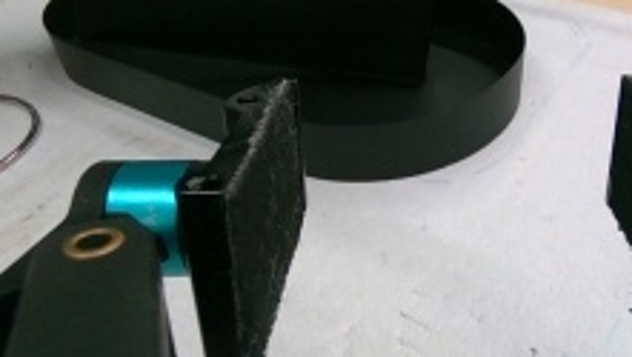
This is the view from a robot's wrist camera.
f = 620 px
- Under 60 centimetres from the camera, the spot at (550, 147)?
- Yes.
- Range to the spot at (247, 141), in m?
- About 0.093 metres.
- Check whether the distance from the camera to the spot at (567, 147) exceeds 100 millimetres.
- Yes.
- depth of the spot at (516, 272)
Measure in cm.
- About 22.0 centimetres.
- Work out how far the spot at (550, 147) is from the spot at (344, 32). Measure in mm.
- About 123 millimetres.
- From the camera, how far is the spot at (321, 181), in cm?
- About 27.6 centimetres.
